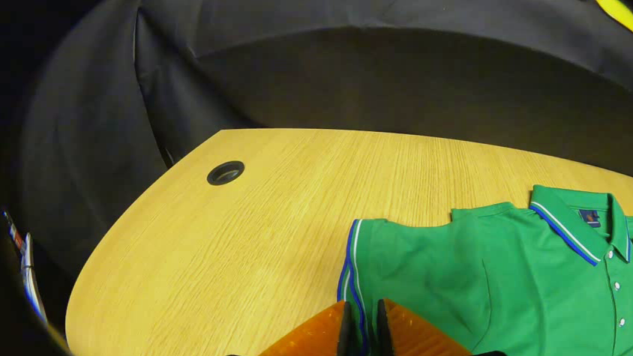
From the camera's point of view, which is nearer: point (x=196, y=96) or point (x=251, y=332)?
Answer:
point (x=251, y=332)
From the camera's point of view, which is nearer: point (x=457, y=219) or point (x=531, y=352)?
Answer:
point (x=531, y=352)
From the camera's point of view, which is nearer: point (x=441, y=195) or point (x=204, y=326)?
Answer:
point (x=204, y=326)
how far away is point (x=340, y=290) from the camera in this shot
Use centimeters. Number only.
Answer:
14.5
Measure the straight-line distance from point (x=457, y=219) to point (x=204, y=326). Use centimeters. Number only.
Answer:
22.5
